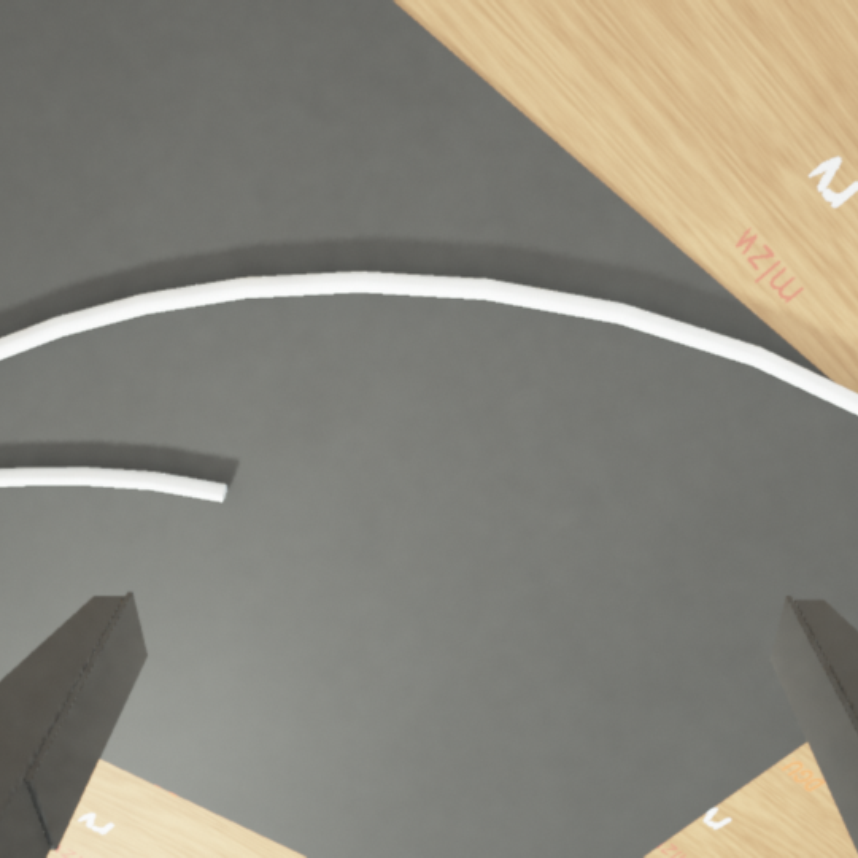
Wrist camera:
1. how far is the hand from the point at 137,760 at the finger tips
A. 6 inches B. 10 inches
B
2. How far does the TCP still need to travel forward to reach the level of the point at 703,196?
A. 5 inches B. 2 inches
A
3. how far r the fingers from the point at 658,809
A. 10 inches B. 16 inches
A
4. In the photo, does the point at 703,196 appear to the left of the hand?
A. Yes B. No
B
